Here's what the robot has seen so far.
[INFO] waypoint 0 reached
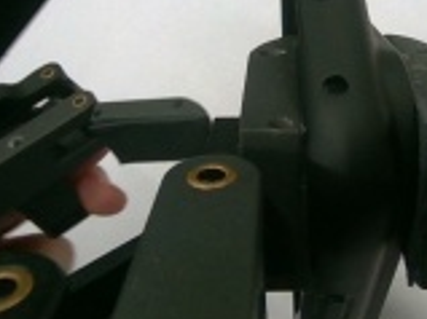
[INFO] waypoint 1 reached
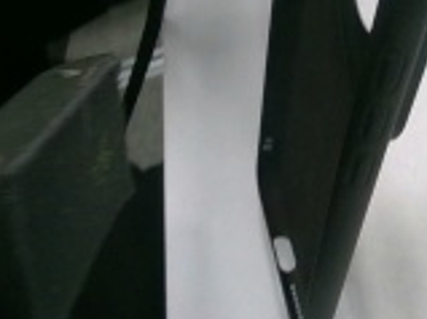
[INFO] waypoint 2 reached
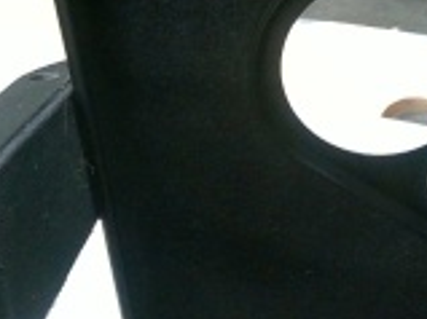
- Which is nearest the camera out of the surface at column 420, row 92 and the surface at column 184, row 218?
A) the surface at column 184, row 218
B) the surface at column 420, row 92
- A
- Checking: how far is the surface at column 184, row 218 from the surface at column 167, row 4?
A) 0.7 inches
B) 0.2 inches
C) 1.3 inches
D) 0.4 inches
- C
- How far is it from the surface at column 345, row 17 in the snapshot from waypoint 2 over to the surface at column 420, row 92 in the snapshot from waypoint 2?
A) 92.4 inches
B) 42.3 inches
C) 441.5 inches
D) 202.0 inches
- B
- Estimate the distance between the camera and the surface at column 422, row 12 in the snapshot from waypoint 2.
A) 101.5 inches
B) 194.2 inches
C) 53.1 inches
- C
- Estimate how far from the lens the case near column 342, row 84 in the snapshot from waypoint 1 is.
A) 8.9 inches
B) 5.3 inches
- B
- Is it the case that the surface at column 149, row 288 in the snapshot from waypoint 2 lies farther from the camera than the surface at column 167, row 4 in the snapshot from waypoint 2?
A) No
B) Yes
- B
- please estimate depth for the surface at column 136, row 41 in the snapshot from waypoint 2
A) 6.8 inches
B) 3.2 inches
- B
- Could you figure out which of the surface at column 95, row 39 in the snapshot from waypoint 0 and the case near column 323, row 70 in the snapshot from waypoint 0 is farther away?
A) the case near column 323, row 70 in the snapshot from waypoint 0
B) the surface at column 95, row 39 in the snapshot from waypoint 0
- B
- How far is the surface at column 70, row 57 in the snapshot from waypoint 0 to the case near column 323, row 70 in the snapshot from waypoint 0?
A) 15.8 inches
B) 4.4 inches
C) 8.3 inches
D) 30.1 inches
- A
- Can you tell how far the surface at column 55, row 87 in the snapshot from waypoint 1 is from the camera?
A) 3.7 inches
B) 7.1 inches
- A
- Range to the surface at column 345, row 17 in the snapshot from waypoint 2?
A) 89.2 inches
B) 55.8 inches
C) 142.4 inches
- B
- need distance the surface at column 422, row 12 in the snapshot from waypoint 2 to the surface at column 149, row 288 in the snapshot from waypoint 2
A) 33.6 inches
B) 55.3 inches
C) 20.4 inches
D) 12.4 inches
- B
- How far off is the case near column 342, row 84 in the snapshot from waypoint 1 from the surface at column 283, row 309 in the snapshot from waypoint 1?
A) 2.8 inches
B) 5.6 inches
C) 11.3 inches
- B
